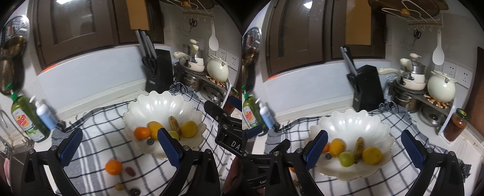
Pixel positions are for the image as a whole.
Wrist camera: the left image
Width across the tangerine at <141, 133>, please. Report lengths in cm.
Just about 5.1 cm.
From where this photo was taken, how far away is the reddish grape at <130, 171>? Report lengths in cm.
Close to 19.5 cm.
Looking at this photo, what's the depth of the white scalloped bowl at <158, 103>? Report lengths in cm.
36.6 cm or so.
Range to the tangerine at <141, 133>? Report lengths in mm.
It's about 253 mm away.
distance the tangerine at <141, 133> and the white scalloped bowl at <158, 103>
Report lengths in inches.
Estimated: 6.8 in.
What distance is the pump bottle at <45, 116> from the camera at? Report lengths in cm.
It's about 29.5 cm away.
